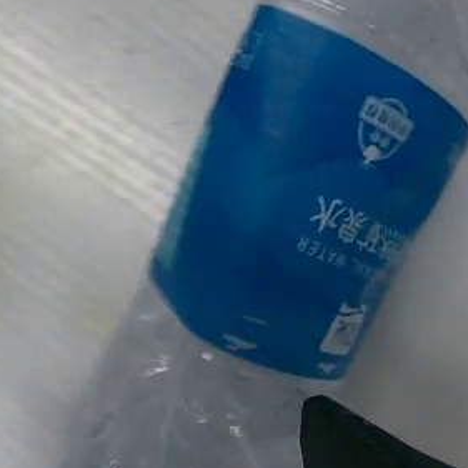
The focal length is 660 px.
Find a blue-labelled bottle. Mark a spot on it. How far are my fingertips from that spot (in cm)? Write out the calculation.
Where the fingertips would meet: at (112, 411), depth ≈ 14.9 cm
Blue-labelled bottle: at (383, 40), depth ≈ 12.0 cm
Forward = object depth - fingertip depth = 12.0 - 14.9 = -2.9 cm
Right of the fingertips ≈ 5.1 cm
Down from the fingertips ≈ -7.2 cm
Straight-line distance = √(forward² + right² + down²) = √((-2.9)² + 5.1² + (-7.2)²) = 9.3 cm
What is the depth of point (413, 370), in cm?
19.6
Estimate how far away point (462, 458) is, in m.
0.196
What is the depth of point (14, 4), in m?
0.199
